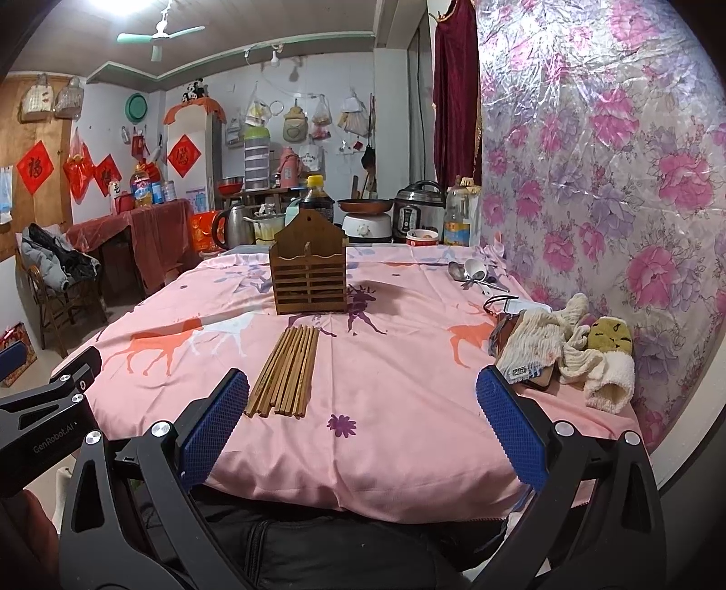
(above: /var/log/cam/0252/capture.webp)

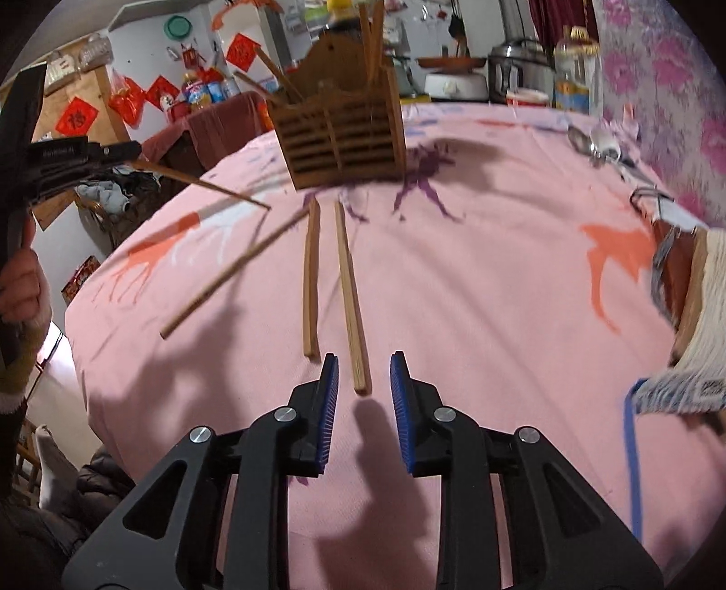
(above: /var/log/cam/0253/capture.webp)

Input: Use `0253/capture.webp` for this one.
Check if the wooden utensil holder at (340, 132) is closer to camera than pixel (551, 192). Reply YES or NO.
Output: NO.
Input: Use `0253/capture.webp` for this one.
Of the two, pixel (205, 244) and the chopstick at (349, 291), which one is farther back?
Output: Pixel (205, 244).
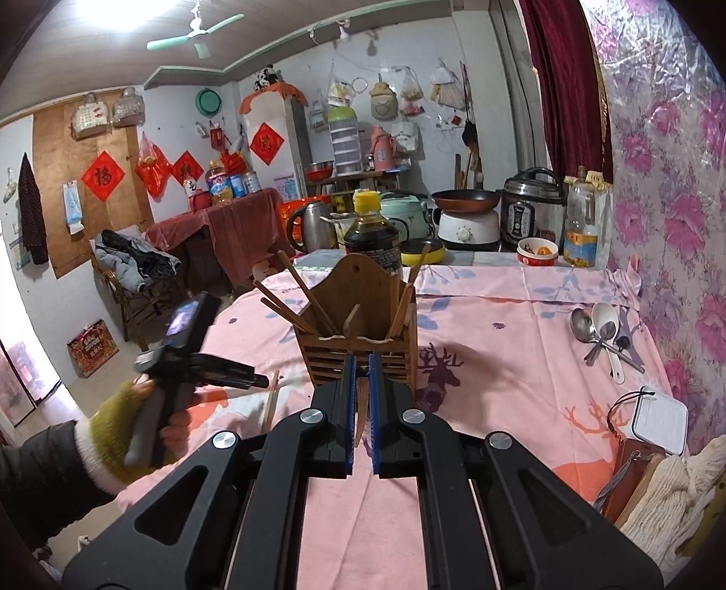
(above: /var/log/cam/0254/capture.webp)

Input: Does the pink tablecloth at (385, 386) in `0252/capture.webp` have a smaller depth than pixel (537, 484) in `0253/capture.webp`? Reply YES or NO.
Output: NO.
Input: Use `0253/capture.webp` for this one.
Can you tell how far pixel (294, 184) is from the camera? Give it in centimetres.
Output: Around 33.8 centimeters.
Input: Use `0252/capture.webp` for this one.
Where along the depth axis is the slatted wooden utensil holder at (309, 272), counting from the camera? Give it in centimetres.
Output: Around 52.2 centimeters.
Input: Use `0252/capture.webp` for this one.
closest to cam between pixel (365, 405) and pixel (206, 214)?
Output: Pixel (365, 405).
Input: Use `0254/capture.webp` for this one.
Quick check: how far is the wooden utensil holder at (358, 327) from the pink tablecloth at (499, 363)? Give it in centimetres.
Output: Around 22.9 centimeters.
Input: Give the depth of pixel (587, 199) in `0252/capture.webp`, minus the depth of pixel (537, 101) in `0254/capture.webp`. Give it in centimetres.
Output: -112.7 centimeters.
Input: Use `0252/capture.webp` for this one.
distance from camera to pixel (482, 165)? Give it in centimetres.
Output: Around 83.1 centimeters.
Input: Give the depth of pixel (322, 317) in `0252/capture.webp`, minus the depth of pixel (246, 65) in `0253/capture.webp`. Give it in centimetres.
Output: -125.8 centimeters.
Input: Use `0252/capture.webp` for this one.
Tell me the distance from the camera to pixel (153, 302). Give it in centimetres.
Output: Around 57.9 centimeters.
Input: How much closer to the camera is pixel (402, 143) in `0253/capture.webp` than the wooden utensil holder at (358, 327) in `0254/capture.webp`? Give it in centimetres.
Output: 4.8 centimeters.
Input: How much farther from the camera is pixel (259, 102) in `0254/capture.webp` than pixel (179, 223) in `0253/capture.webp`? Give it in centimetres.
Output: 178.2 centimeters.
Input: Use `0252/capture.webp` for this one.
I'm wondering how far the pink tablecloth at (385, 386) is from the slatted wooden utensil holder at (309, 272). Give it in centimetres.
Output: Around 26.8 centimeters.
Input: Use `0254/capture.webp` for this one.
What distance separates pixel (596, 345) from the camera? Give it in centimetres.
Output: Around 35.3 centimeters.
